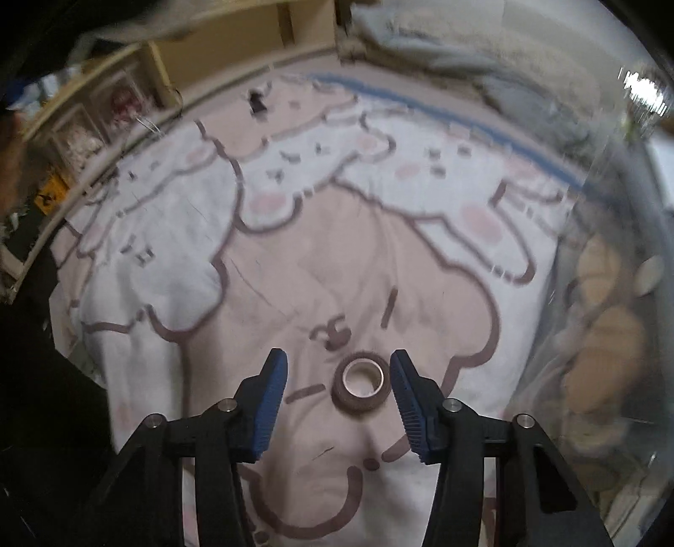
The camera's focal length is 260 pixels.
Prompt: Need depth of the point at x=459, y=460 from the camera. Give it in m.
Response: ~0.052m.

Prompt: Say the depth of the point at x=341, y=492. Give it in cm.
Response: ~15.5cm.

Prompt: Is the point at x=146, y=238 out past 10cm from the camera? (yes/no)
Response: Yes.

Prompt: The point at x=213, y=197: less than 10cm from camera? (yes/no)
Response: No.

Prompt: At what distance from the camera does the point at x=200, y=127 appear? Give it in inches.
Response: ~16.1in.

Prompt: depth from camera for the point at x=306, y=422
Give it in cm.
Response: ~18.0cm.

